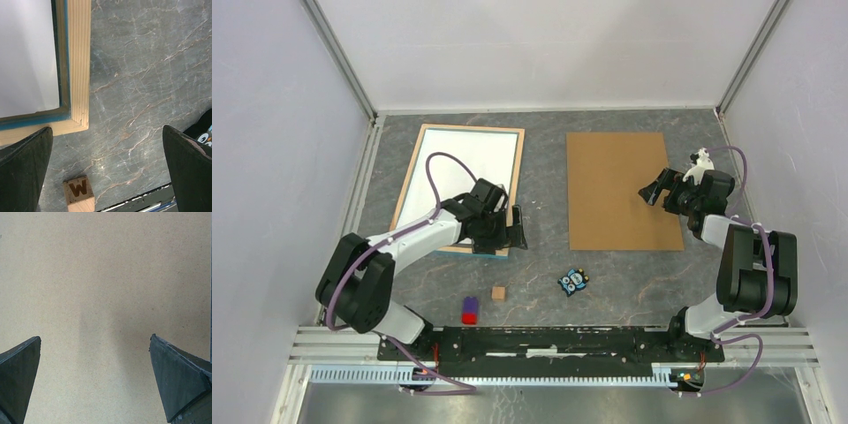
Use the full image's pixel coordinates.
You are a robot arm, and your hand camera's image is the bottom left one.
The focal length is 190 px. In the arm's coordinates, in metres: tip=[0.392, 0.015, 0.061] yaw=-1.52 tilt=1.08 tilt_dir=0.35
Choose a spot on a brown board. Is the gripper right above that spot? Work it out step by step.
Brown board: at (100, 278)
Where the gripper would land: (120, 340)
Error right in the image ~ -0.021 m
Error up in the image ~ 0.068 m
Image right, in the arm's axes = (cos(yaw), sin(yaw)) = (cos(-1.52), sin(-1.52)) = (0.051, -0.999)
Image up, in the arm's axes = (-sin(yaw), cos(yaw)) = (0.999, 0.051)
Move = error right * image right + error up * image up = -0.021 * (0.051, -0.999) + 0.068 * (0.999, 0.051) = (0.067, 0.024) m
Goal = tip + move = (0.392, 0.015) + (0.067, 0.024) = (0.459, 0.039) m
Length of the move = sqrt(0.067**2 + 0.024**2) = 0.071 m
Lined up (within 0.02 m)? 0.071 >= 0.02, so no
